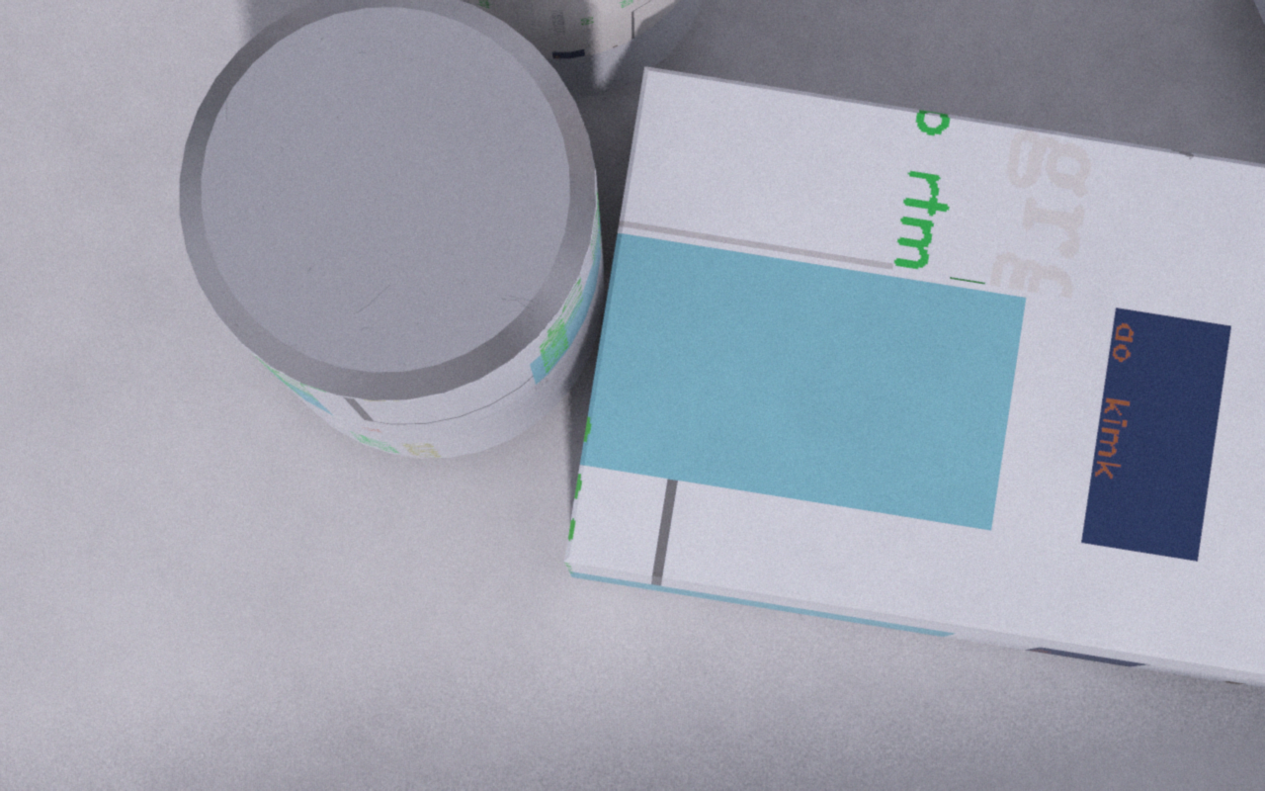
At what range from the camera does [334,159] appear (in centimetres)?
51.3

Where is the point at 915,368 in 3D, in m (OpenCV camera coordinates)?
(0.049, -0.005, 0.568)

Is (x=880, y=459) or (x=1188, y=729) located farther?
(x=1188, y=729)

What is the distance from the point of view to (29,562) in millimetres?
629

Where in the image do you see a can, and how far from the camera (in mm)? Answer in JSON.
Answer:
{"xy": [399, 220], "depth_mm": 512}

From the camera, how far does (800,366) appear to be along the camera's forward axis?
0.568 m

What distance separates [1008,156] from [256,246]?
5.50 inches

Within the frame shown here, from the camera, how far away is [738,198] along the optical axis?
0.571 metres

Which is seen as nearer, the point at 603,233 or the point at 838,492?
the point at 838,492

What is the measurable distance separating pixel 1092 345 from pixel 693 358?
0.069 meters

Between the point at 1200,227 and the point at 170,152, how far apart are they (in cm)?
20.1

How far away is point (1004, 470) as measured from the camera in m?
0.566

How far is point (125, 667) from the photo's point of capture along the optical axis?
2.056 ft

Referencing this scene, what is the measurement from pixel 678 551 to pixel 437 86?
0.099 m

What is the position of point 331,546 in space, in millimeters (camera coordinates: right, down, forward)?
(-58, 29, 629)

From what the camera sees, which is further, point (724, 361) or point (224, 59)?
point (224, 59)

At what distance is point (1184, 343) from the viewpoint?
0.568 metres

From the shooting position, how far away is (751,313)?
56.9 centimetres
